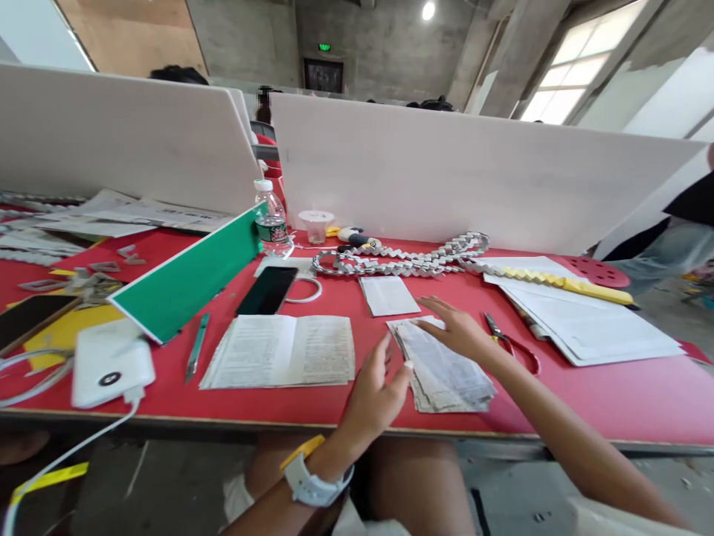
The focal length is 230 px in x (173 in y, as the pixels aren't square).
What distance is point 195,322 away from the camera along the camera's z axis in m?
0.407

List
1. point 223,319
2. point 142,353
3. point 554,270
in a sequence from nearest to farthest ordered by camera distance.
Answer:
1. point 142,353
2. point 223,319
3. point 554,270

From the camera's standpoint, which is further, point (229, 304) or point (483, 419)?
point (229, 304)

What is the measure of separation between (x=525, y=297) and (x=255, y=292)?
0.663 m

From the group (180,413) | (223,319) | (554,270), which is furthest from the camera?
(554,270)

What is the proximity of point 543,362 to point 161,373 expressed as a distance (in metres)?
0.585

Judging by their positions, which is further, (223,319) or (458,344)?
(223,319)

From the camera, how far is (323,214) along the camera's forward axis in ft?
1.997

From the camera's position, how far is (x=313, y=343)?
1.220 feet

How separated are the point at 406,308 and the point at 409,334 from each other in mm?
75

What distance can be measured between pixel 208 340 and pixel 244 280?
17.2cm

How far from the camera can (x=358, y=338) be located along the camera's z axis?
392 mm

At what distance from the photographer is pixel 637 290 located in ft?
4.797

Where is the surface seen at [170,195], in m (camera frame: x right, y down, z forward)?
(-0.599, -0.310, 0.781)

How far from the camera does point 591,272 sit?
3.615ft

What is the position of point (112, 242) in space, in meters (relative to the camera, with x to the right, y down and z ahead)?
(-0.549, -0.076, 0.550)

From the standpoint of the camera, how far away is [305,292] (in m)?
0.480

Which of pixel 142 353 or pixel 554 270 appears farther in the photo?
pixel 554 270

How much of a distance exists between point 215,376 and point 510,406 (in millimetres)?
410

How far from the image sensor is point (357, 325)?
42.0 cm

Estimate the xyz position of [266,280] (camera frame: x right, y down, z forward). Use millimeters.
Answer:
(-246, 46, 643)

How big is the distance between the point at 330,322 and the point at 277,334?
8.9 cm

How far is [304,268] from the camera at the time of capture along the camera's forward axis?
550mm
